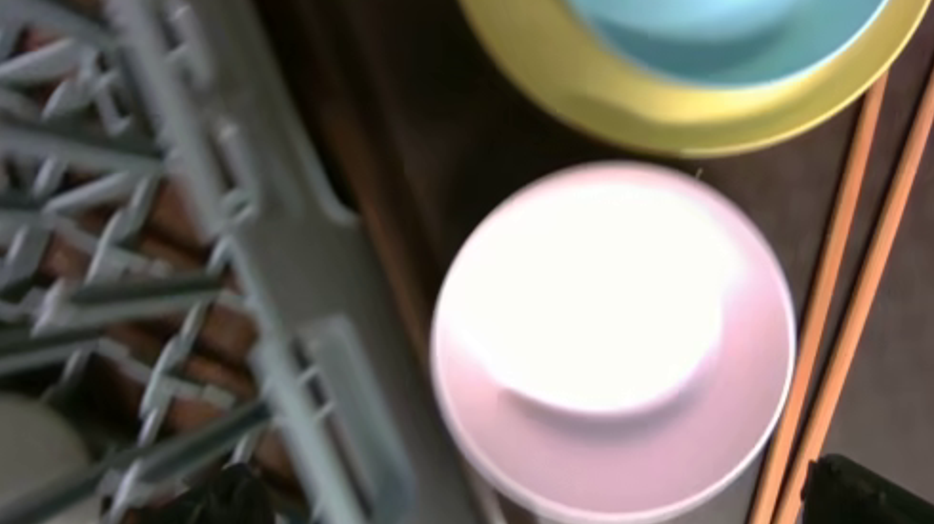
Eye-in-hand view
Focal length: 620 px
Tell me whether the jaws would still fall short of the light blue bowl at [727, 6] once pushed 300 mm along their axis. Write 1 for yes and 0 for no. 0
Please tell me how far I should go up or down in the end effector's frame to center on the yellow plate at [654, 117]. Measure in mm. Tell me briefly. Should be 22 mm up.
The yellow plate — how far ahead of the fingertips along the approach axis? Measure in mm. Answer in a sentence. The yellow plate is 165 mm ahead.
How far does the yellow plate sit to either side of the jaws? Measure in mm. Answer in a sentence. It comes to 47 mm to the right.
